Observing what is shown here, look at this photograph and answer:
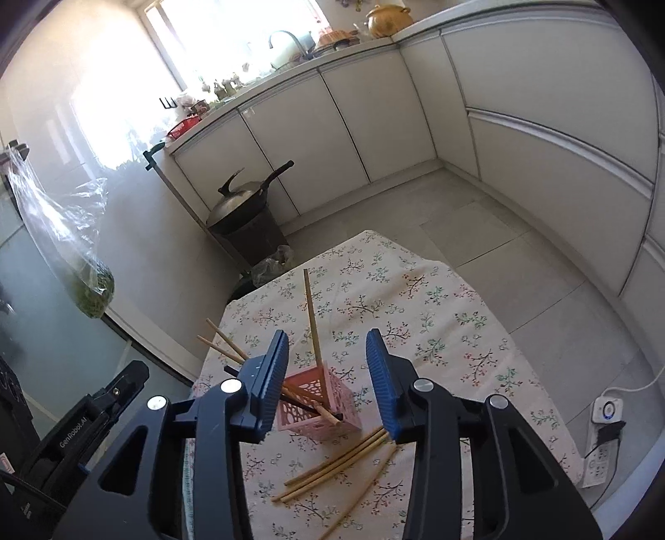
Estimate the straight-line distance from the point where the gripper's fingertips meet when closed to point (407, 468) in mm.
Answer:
263

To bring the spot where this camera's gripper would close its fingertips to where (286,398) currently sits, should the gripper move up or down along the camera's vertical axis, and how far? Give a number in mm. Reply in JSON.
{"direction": "down", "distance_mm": 121}

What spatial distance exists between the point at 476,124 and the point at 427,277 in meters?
0.700

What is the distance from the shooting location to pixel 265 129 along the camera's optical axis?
1.023 m

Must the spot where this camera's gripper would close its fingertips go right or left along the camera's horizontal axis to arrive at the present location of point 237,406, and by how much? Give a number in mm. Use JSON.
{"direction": "left", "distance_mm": 32}

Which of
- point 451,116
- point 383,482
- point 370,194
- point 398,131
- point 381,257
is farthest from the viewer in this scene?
point 370,194

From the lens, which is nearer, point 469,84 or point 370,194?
point 469,84

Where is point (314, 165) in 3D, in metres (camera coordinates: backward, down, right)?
(-1.175, -0.533, -0.068)

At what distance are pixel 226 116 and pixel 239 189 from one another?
0.381m

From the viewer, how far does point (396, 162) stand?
1211mm

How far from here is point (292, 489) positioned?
0.272 m

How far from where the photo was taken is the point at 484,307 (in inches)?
14.38

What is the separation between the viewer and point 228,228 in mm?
993

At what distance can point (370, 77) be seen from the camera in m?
0.915

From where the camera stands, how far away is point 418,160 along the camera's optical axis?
1.213 meters

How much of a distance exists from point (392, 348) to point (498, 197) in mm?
868

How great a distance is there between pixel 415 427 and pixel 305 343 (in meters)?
0.420

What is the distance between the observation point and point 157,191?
842 mm

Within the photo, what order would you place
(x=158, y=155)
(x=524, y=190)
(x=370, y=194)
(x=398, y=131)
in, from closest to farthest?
(x=524, y=190) → (x=158, y=155) → (x=398, y=131) → (x=370, y=194)

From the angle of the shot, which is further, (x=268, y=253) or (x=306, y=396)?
(x=268, y=253)

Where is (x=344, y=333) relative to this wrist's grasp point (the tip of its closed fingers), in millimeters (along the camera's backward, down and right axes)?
(-329, 70, 28)

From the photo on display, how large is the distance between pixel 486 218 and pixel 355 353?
0.812 metres

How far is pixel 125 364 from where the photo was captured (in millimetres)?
392

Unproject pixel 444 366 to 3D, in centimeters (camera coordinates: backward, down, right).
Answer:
(-33.0, 13.4, 17.0)

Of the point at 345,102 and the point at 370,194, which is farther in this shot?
the point at 370,194

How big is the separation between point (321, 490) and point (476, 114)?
1.095 meters

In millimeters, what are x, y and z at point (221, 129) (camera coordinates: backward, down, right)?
(-983, -680, -500)
